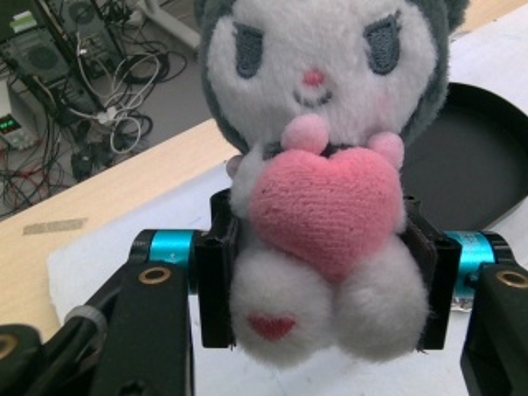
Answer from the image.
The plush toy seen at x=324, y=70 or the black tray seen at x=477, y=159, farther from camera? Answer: The black tray
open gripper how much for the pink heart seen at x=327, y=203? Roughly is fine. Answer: 2 cm
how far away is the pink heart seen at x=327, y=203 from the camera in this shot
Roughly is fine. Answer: 5 cm
